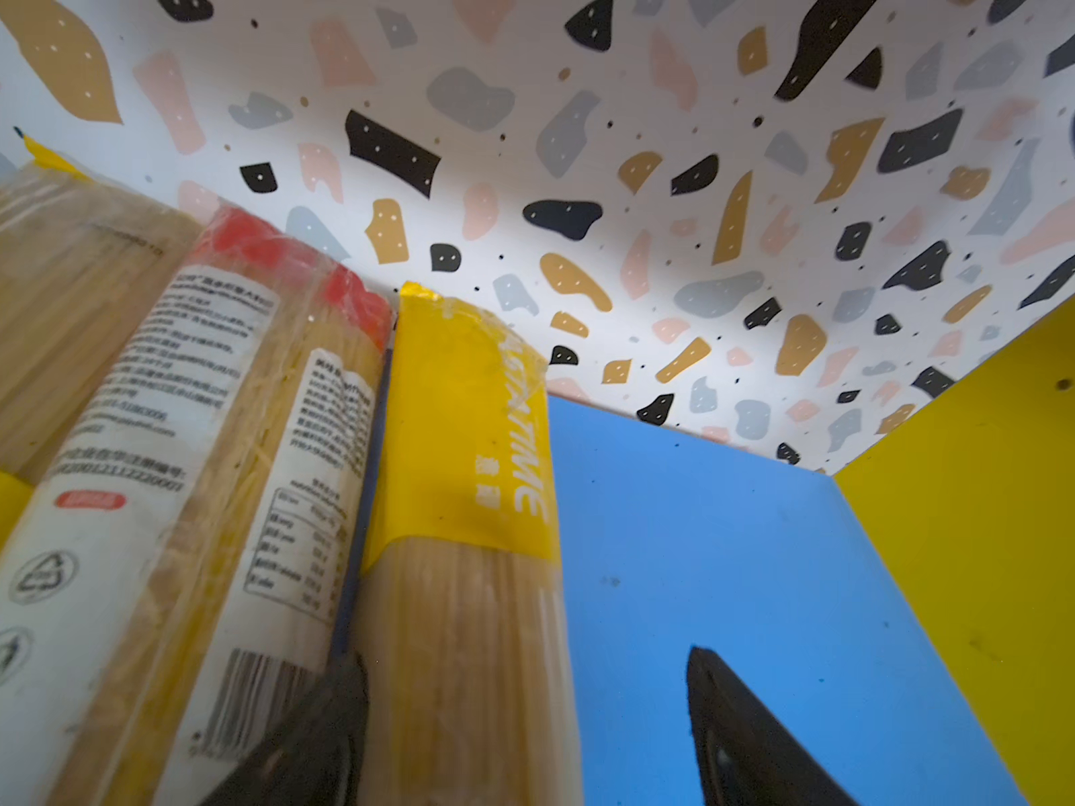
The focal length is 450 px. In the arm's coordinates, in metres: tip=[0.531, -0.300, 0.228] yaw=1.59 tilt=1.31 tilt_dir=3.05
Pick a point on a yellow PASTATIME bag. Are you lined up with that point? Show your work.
Yellow PASTATIME bag: at (467, 558)
Going straight down, the gripper lands at: (479, 730)
Error right in the picture ≈ -0.007 m
Error up in the picture ≈ 0.044 m
Picture right, in the arm's axes = (cos(yaw), sin(yaw)) = (cos(1.59), sin(1.59)) = (-0.019, 1.000)
Picture up, in the arm's axes = (-sin(yaw), cos(yaw)) = (-1.000, -0.019)
Move = error right × picture right + error up × picture up = -0.007 × (-0.019, 1.000) + 0.044 × (-1.000, -0.019) = (-0.044, -0.008) m
New position = tip + move = (0.531, -0.300) + (-0.044, -0.008) = (0.487, -0.308) m
Distance to move = √((-0.044)² + (-0.008)²) = 0.045 m
Lined up (within 0.02 m)? 0.045 ≥ 0.02, so no
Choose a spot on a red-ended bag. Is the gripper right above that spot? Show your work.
Red-ended bag: at (230, 432)
Going straight down, the gripper lands at: (479, 730)
Error right in the picture ≈ -0.085 m
Error up in the picture ≈ 0.065 m
Picture right, in the arm's axes = (cos(yaw), sin(yaw)) = (cos(1.59), sin(1.59)) = (-0.019, 1.000)
Picture up, in the arm's axes = (-sin(yaw), cos(yaw)) = (-1.000, -0.019)
Move = error right × picture right + error up × picture up = -0.085 × (-0.019, 1.000) + 0.065 × (-1.000, -0.019) = (-0.063, -0.086) m
New position = tip + move = (0.531, -0.300) + (-0.063, -0.086) = (0.468, -0.386) m
Distance to move = √((-0.063)² + (-0.086)²) = 0.107 m
Lined up (within 0.02 m)? 0.107 ≥ 0.02, so no
